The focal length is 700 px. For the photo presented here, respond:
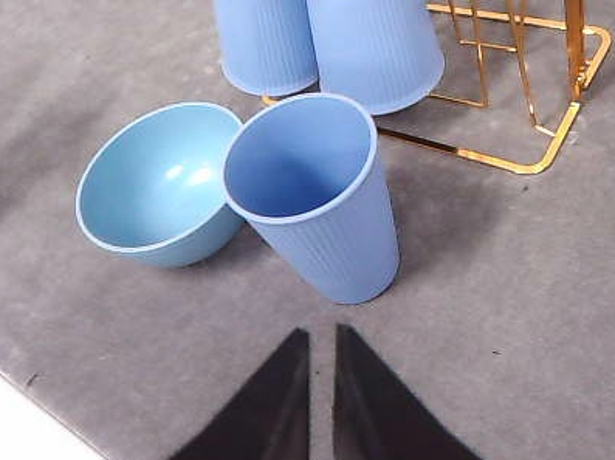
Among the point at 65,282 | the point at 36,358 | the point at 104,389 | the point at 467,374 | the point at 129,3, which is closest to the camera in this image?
the point at 467,374

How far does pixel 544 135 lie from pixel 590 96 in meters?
0.041

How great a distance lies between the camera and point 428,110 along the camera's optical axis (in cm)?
47.9

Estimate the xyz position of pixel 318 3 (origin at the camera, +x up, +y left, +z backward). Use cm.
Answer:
(13.0, -0.6, -39.4)

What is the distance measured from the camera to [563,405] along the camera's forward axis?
34.4 cm

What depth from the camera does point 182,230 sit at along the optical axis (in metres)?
0.481

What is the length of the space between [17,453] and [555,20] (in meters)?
0.451

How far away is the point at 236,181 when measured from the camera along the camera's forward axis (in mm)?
357

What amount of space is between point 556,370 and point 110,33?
51.6cm

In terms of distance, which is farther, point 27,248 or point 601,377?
point 27,248

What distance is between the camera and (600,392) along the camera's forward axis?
0.342m

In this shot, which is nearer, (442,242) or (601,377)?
(601,377)

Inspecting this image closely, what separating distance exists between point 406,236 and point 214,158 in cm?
15.1

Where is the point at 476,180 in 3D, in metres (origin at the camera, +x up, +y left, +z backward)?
(0.031, -0.106, -0.433)

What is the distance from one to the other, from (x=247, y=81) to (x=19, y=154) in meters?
0.245

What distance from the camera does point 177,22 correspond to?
64.3 cm

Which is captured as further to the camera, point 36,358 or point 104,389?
point 36,358

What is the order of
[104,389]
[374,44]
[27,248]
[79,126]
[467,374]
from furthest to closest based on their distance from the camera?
1. [79,126]
2. [27,248]
3. [104,389]
4. [374,44]
5. [467,374]

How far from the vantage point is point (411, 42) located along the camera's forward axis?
15.98 inches

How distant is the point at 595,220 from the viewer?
0.392 metres

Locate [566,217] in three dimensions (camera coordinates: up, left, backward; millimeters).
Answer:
(7, -148, -399)

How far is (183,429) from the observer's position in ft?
1.331

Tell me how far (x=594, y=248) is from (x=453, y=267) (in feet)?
0.252
